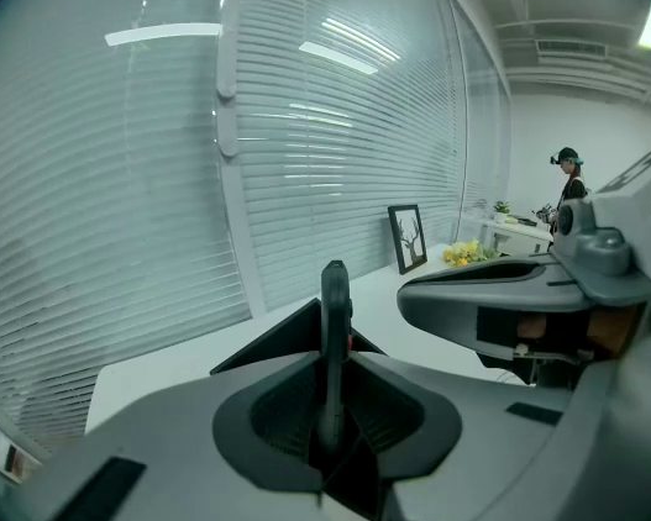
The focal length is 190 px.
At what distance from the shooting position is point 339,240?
48.8 centimetres

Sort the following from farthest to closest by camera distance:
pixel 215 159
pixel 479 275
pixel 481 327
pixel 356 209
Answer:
pixel 356 209, pixel 215 159, pixel 479 275, pixel 481 327

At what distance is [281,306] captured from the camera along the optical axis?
43.1 centimetres

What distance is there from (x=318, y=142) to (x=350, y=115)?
12.6cm

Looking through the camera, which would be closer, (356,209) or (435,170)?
(356,209)

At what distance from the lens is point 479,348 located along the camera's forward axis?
0.070 meters

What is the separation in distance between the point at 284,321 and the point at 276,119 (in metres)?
0.366

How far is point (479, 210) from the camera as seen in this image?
1.218m

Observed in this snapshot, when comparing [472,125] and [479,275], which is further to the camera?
[472,125]

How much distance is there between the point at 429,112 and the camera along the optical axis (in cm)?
55.5

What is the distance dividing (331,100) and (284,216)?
0.297 meters

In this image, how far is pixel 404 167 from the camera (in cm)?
55.7

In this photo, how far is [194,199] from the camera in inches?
11.04

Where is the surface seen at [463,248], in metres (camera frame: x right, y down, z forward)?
(0.473, -0.040, 0.550)

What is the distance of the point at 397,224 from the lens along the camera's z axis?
53.1 cm

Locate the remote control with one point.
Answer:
(335,305)

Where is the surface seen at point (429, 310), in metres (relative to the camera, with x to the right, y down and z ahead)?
(0.056, 0.027, 0.091)

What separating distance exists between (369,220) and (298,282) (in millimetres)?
273
